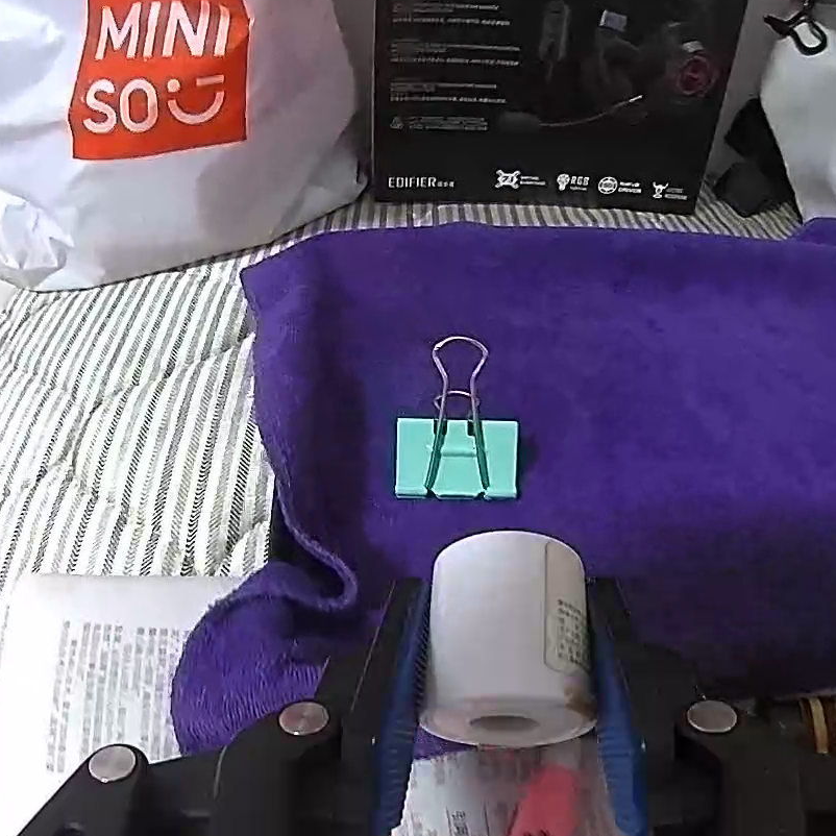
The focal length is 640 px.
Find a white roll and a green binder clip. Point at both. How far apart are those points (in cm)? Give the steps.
White roll: pixel (511, 610), depth ~ 10.3 cm
Green binder clip: pixel (447, 459), depth ~ 21.6 cm
Gap across the image ~ 2.9 cm
Depth gap = 21.6 - 10.3 = 11.3 cm
Straight-line distance = sqrt(gap across the image**2 + depth gap**2) = sqrt(2.9**2 + 11.3**2) = 11.7 cm
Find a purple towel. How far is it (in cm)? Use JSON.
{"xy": [708, 445], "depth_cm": 24.8}
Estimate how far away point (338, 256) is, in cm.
26.8
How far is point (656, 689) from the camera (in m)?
0.09
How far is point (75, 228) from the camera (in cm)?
26.2
